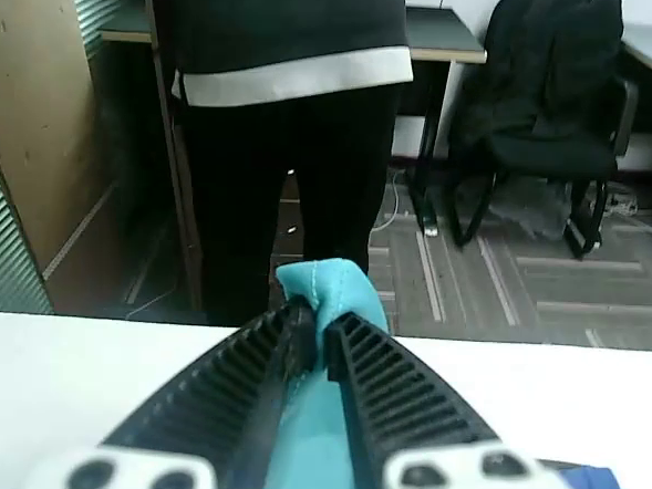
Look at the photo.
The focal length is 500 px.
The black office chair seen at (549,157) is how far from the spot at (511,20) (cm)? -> I'd say 57.7 centimetres.
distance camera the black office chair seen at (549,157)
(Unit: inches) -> It's about 63.6 inches away.
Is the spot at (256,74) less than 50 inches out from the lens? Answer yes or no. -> Yes
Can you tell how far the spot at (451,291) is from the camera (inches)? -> It's 65.6 inches away.
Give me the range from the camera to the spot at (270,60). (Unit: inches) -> Looks like 29.6 inches.
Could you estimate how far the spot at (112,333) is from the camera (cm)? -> It's 55.1 centimetres away.
